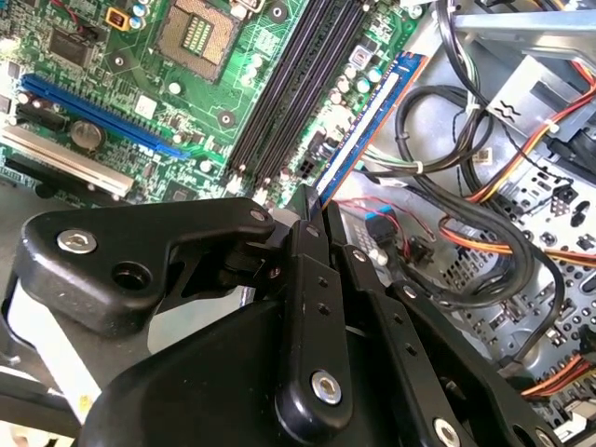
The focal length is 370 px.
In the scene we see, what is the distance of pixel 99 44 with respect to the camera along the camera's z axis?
232 mm

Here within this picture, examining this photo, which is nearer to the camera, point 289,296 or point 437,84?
point 289,296

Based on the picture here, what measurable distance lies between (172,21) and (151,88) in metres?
0.045

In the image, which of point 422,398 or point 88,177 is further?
point 88,177

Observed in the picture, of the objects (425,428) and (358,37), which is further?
(358,37)

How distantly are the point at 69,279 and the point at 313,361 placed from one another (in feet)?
0.147

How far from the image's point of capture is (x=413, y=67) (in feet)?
0.458

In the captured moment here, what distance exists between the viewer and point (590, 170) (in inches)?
9.17

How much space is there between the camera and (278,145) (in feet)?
0.863

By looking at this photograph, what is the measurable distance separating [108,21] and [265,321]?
0.226 metres

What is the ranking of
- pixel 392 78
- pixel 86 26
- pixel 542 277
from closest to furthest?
pixel 392 78
pixel 86 26
pixel 542 277

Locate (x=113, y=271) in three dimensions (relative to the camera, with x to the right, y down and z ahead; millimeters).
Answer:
(-34, 9, 68)

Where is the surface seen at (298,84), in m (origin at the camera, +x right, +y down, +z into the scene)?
(0.001, -0.092, 0.243)

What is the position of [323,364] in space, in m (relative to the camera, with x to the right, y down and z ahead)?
(0.005, 0.026, 0.067)

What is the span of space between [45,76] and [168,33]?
89 millimetres

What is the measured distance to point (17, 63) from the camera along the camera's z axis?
0.236 meters

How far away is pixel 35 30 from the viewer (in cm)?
22.7

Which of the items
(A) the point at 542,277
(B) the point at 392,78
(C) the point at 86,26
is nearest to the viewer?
(B) the point at 392,78

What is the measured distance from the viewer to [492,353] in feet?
0.835

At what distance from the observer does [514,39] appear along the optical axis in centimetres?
19.6

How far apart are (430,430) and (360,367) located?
0.021 m

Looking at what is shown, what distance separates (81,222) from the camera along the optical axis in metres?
0.074

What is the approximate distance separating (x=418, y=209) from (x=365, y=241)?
0.246 ft
